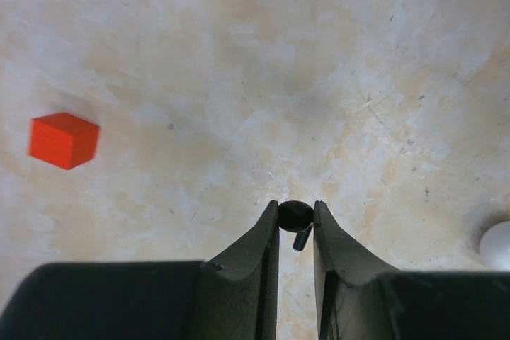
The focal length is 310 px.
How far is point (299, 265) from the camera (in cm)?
23.5
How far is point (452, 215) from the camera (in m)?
0.214
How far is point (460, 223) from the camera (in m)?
0.216
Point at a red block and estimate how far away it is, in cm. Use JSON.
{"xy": [64, 134], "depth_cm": 17.9}
